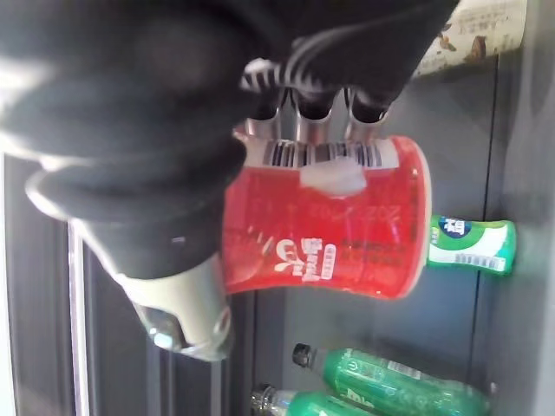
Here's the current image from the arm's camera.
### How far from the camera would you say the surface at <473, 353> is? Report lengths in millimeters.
Roughly 334 mm

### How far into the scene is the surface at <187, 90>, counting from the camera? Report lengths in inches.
Roughly 1.7 in

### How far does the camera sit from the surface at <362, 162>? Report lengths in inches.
Roughly 3.6 in

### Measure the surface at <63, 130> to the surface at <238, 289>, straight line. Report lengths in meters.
Roughly 0.067 m

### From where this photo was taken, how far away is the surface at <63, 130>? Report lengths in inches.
Roughly 1.6 in

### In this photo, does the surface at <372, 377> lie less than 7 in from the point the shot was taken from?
No

